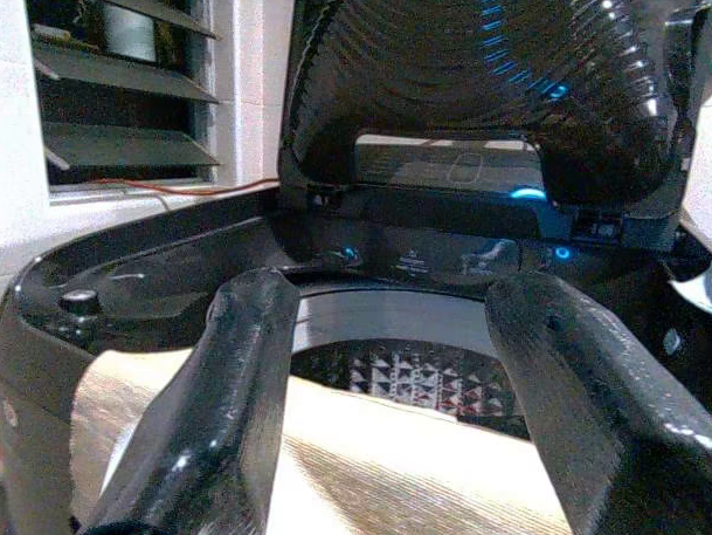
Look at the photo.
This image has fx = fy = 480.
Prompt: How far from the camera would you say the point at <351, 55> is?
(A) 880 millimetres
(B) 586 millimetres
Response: B

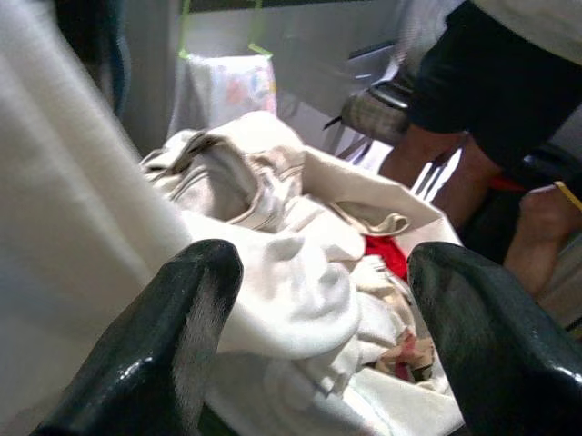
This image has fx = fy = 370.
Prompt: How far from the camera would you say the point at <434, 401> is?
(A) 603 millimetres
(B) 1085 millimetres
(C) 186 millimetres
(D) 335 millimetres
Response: D

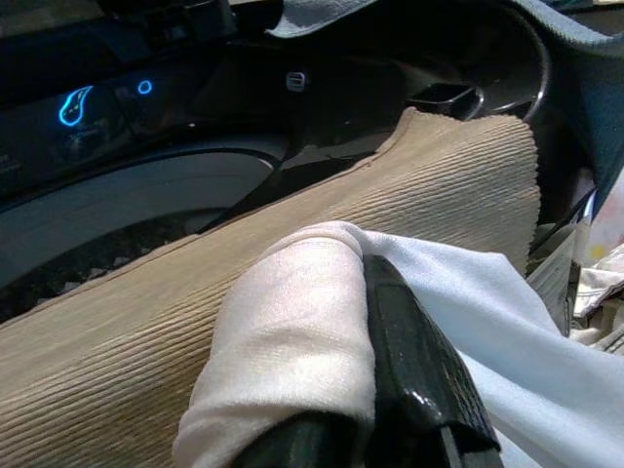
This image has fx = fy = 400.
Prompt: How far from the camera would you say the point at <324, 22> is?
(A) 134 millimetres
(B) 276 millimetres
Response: B

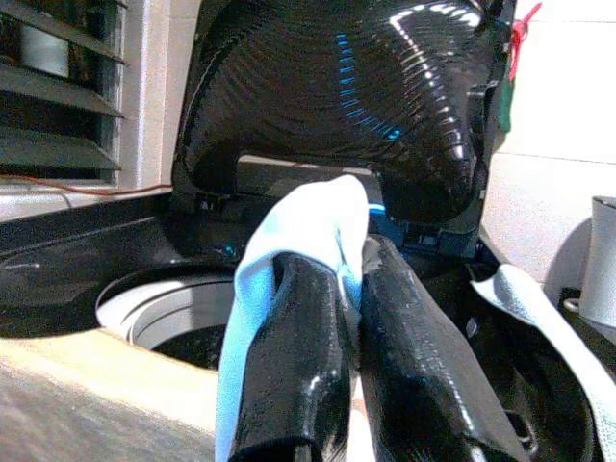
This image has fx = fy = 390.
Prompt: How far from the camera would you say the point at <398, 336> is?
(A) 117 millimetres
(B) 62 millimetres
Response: B

